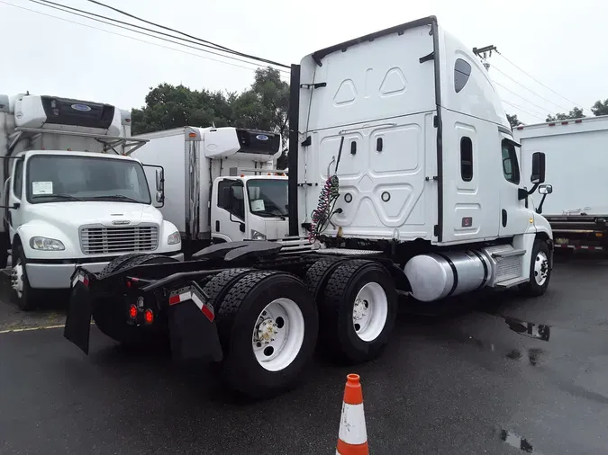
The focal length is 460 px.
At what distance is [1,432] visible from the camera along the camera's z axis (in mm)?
3410

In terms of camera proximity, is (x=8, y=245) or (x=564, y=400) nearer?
(x=564, y=400)

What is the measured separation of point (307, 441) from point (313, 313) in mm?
1261

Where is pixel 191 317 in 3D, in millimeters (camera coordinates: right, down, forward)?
(-850, 683, 3500)

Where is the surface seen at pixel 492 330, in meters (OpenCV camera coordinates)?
(2.53, 1.38, 6.22)

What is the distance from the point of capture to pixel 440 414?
3750 millimetres

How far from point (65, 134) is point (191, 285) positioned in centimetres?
621

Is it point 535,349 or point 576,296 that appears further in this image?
point 576,296

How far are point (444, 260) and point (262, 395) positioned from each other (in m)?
3.18

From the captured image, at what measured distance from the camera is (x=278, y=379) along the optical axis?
393 centimetres

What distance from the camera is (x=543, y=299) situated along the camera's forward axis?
26.6ft

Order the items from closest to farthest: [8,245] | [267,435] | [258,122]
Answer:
[267,435] < [8,245] < [258,122]

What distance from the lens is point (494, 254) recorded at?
7.02 metres

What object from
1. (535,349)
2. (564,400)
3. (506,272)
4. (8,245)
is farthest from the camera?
(8,245)

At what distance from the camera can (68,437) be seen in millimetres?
3352

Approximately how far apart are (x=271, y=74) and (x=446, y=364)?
93.2ft

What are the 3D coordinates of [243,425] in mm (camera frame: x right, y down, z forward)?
(-457, 1505, 3514)

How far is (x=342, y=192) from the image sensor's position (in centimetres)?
654

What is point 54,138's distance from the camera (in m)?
8.48

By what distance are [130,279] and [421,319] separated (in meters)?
4.24

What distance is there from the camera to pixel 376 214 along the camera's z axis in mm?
6180

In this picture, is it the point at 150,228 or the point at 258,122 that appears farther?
the point at 258,122

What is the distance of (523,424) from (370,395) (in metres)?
1.22
